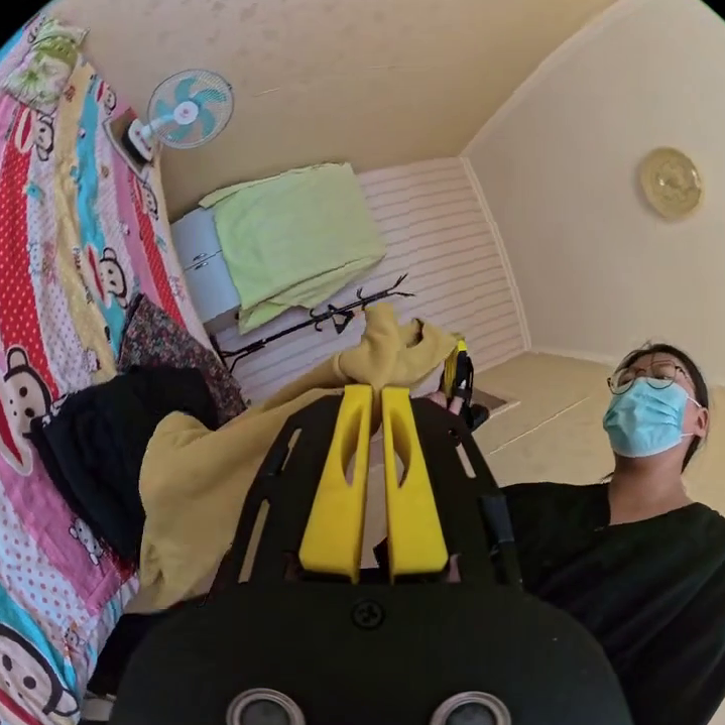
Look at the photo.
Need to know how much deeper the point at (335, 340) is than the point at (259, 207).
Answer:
0.56 meters.
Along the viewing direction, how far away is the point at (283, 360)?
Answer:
2.30 meters.
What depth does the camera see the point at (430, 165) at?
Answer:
2.31 meters.
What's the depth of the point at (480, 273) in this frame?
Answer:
2.55 meters.
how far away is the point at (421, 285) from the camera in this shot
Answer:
2.47 meters.
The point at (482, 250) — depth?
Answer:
2.52 meters.
